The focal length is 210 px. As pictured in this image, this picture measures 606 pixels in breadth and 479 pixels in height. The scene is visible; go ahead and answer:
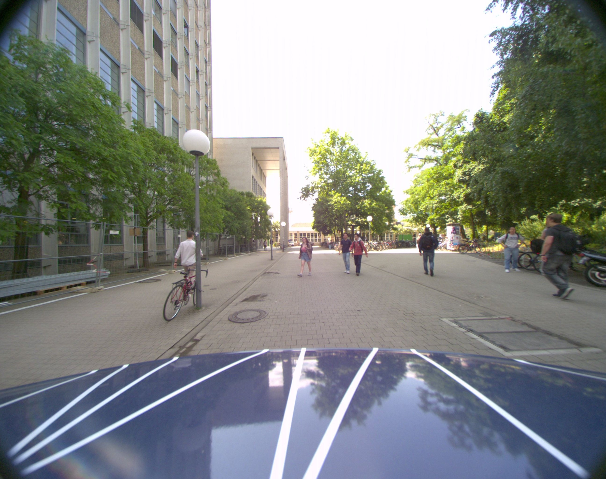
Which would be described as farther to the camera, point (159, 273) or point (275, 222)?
point (275, 222)

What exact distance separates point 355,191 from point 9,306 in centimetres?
3390

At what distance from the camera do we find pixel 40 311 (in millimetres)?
4884

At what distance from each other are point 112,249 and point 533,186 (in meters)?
24.2

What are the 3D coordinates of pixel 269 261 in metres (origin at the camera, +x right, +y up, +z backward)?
(-2.67, -1.50, -16.48)

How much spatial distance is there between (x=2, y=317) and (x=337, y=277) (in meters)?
8.76

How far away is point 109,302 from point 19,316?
1418 millimetres

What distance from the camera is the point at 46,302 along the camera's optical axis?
217 inches

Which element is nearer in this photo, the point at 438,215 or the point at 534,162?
the point at 534,162

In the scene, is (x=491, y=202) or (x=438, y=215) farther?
(x=438, y=215)

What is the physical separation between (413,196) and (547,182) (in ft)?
83.8

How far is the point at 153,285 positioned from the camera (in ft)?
25.6

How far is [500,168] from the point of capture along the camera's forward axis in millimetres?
8565

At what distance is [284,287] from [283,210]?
29.3 m

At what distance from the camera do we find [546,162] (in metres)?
6.77

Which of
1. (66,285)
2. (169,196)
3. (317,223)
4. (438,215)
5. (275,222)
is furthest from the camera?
(275,222)

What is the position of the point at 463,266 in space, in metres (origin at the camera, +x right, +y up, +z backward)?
(7.46, -1.13, -9.97)

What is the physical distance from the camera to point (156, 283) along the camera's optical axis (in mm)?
8188

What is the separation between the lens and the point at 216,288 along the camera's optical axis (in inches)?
287

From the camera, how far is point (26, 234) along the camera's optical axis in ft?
18.2

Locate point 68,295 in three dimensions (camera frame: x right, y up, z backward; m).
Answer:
(-6.93, -1.57, -6.27)

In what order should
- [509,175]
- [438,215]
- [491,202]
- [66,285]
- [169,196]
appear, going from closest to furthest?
1. [66,285]
2. [509,175]
3. [491,202]
4. [169,196]
5. [438,215]

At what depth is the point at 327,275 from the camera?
9.33m
